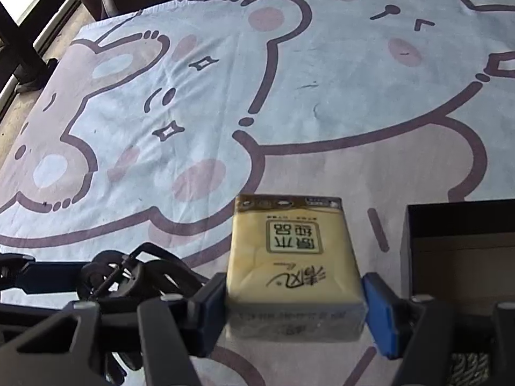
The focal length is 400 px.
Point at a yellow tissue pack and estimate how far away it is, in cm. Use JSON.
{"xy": [292, 279], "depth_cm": 12.9}
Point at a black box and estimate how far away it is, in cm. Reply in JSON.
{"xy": [474, 255], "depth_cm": 26.0}
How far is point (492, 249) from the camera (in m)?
0.259
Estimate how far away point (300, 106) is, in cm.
36.9
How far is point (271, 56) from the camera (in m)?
0.420
